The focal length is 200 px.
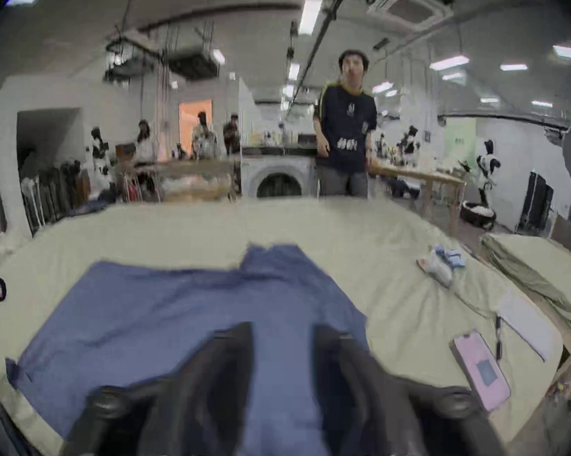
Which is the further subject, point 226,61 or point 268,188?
point 226,61

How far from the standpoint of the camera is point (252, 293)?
39.9 centimetres

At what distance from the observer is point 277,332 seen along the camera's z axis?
1.024ft

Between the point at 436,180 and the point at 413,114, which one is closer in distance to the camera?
the point at 436,180

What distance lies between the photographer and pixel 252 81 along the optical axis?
6.671 meters

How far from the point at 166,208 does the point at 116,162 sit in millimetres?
5166

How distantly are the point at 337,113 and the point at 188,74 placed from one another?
559.4cm

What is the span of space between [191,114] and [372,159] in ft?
20.202

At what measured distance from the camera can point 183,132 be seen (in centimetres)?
557.4

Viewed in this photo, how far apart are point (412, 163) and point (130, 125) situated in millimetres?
7336

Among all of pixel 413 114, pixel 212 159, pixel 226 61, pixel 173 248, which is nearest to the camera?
pixel 173 248

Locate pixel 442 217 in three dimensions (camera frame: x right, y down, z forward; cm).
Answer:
(280.5, -21.7, 292.7)

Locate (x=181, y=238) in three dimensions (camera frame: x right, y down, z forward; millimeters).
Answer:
(-340, 32, 607)

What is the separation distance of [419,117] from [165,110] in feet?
25.997

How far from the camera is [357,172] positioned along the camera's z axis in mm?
1352

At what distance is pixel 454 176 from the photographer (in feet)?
10.963

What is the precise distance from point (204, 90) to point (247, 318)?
6951mm

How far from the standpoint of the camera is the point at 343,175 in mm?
1348

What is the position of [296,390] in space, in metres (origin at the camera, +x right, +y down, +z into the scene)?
(0.016, 0.218, 0.214)

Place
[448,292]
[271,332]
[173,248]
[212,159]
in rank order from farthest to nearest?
[212,159] → [173,248] → [448,292] → [271,332]

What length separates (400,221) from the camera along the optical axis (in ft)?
2.612

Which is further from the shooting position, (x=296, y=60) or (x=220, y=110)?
(x=296, y=60)

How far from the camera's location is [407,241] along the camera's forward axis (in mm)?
618
